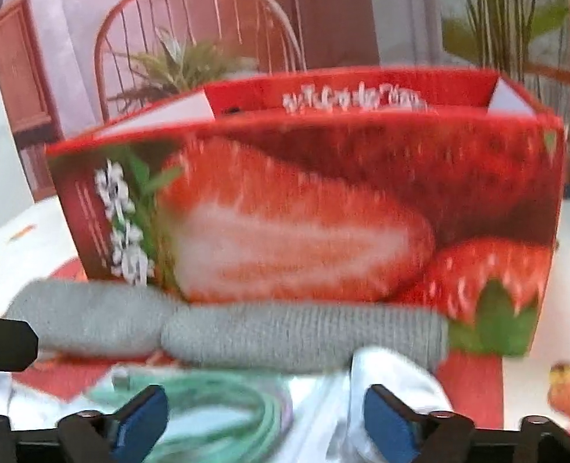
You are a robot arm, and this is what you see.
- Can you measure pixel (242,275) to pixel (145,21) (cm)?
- ~62 centimeters
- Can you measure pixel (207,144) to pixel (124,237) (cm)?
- ~10 centimeters
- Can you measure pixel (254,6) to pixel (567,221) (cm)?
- ~53 centimeters
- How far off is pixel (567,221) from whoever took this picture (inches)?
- ~14 inches
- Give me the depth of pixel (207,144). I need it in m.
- ~0.22 meters
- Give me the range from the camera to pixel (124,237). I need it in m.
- ~0.27 meters
